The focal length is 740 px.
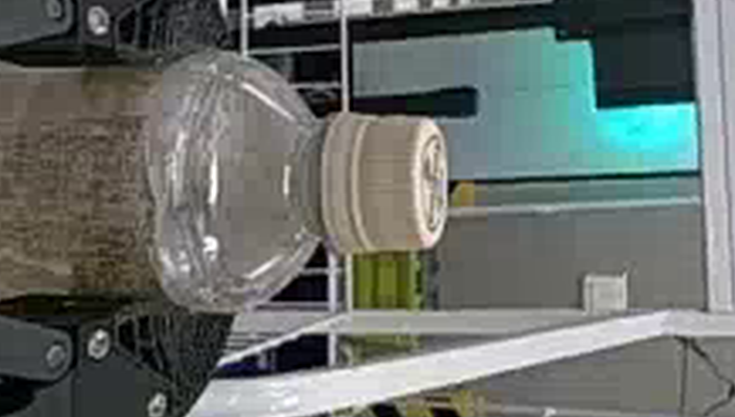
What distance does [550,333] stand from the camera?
1.227 feet

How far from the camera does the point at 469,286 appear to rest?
2.110 metres

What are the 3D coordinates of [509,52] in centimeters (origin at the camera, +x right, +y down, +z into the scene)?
(43.0, -47.0, 216.6)

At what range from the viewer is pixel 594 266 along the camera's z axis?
6.524ft

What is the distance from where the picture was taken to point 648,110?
199.8cm

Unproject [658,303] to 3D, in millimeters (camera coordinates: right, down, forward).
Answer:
(793, 261, 1921)

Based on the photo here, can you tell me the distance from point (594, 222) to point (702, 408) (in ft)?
1.857

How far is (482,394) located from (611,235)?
576mm

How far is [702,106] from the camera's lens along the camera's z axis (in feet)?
1.461

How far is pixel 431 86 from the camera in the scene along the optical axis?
7.339 ft

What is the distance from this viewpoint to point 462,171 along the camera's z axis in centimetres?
216.5

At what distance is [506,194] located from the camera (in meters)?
2.117

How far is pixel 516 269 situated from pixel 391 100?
65.4cm

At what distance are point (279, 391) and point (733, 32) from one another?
1.177 ft

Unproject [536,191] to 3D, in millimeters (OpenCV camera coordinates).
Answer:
(493, -49, 2087)

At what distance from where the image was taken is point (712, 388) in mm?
1813

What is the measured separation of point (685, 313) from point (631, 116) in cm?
169.2

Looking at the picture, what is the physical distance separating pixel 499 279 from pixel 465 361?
1780mm
